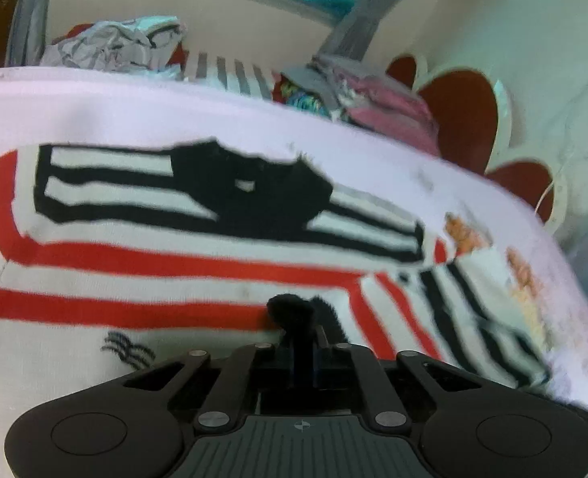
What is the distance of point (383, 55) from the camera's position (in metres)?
1.57

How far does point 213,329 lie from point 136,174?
0.431 feet

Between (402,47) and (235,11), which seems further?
(402,47)

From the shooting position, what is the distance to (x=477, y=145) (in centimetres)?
105.9

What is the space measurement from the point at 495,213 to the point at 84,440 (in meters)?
0.65

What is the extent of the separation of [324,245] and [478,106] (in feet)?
4.18

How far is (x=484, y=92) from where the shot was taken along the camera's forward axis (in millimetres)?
1006

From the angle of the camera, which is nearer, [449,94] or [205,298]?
[205,298]

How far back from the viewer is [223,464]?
4.3 cm

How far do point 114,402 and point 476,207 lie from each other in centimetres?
56.8

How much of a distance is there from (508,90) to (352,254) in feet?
4.45

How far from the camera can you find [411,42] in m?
1.52

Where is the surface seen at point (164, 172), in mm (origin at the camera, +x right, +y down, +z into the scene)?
(-101, -52, 216)

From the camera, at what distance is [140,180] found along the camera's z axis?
0.20m

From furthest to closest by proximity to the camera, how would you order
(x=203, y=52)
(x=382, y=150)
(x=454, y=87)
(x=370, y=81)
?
(x=203, y=52)
(x=454, y=87)
(x=370, y=81)
(x=382, y=150)

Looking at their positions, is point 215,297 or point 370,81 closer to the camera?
point 215,297

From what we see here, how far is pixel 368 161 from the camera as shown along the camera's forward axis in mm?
389

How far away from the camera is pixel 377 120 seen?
2.838 ft

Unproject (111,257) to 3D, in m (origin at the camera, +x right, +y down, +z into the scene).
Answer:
(-0.107, 0.009, 0.152)

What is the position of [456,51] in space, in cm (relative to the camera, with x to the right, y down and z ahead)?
(88.2, -105.5, 123.9)

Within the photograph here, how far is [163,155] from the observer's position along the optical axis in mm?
229

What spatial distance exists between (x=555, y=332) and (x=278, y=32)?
68.76 inches

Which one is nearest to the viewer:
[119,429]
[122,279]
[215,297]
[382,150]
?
[119,429]
